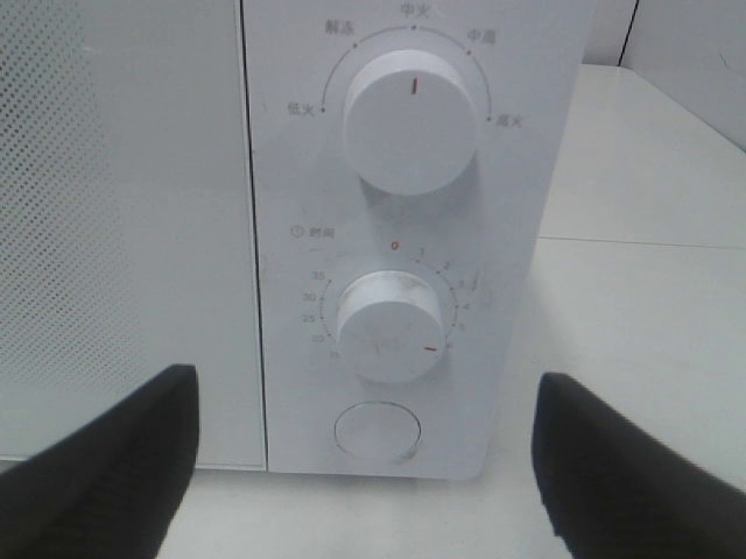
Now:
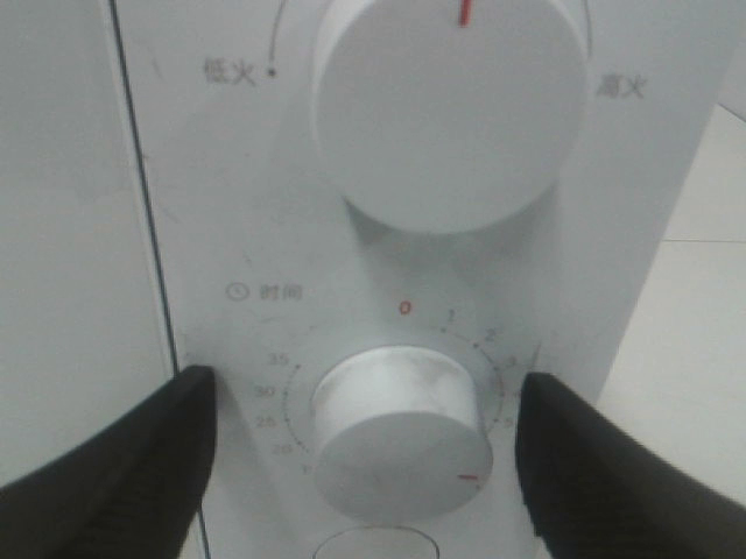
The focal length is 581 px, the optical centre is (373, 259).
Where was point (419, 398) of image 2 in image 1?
[399, 296]
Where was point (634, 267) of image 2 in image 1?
[530, 225]
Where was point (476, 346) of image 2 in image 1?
[437, 272]
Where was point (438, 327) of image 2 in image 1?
[414, 259]
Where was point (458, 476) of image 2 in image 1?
[424, 349]
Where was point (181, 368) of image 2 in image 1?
[260, 278]
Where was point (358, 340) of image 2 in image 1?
[366, 265]
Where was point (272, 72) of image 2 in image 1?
[323, 110]
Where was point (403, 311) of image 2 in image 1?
[393, 248]
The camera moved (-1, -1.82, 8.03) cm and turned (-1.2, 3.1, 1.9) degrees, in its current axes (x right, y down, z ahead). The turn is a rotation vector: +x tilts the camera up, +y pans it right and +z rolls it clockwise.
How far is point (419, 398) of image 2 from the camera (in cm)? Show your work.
In image 1: (399, 296)
Lens distortion: small
Corrected for the turn = (399, 296) rotated by (1.2, -3.1, -1.9) degrees = (369, 283)
Parallax in y = 283 - 398 = -115 px
Pixels from centre = 283 - 259 = 24 px
Depth = (focal length * move down - pixels from centre * move ahead) / parallax = (581 * (-1.82) - 24 * 8.03) / (-115) = (-1057.42 - 192.72) / (-115) = -1250.14 / (-115) = 10.9 cm
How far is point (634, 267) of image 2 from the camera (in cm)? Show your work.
In image 1: (530, 225)
Lens distortion: small
Corrected for the turn = (530, 225) rotated by (1.2, -3.1, -1.9) degrees = (496, 209)
Parallax in x = 496 - 634 = -138 px
Pixels from centre = 496 - 373 = 123 px
Depth = (focal length * move right - pixels from centre * move ahead) / parallax = (581 * (-1) - 123 * 8.03) / (-138) = (-581 - 987.69) / (-138) = -1568.69 / (-138) = 11.4 cm
